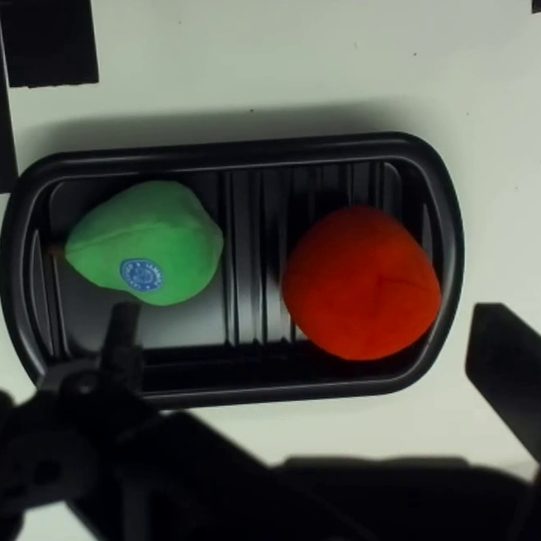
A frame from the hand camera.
Side to side, the width of the red fruit at [361, 281] is about 3.0 inches.
Looking at the black tray at [233, 370] and the green fruit at [150, 244], the one further back is the black tray.
From the lens, the red fruit at [361, 281] is about 11.8 inches away.
